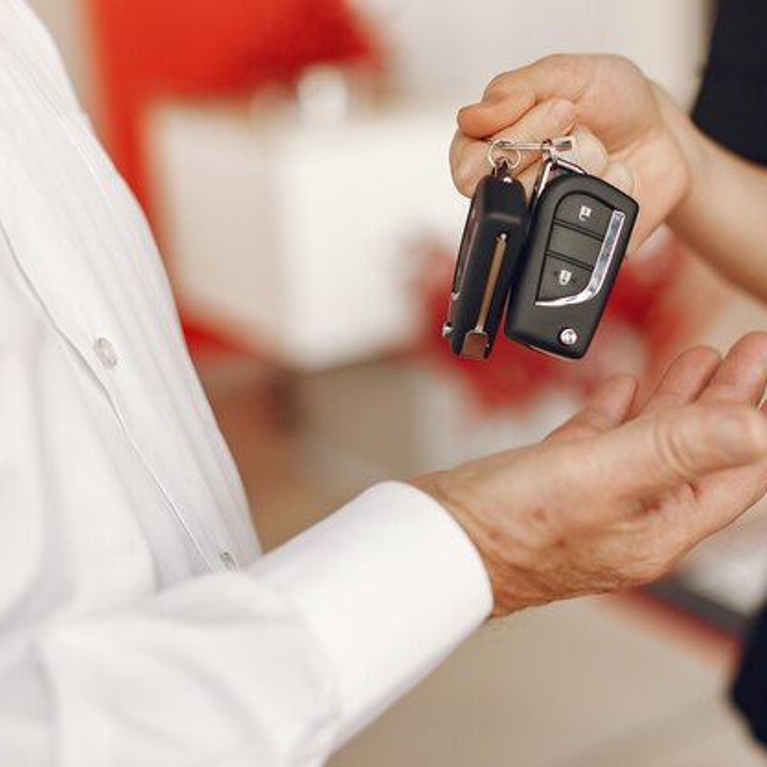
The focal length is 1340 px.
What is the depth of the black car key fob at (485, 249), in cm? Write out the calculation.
Endpoints: (506, 166), (459, 355)
Real size ≈ 10.3 cm
Size in the image = sqrt((506 - 459)^2 + (355 - 166)^2) = 195 px
Depth = focal length * real size / size in the image = 1340 * 10.3 / 195 = 70.8 cm
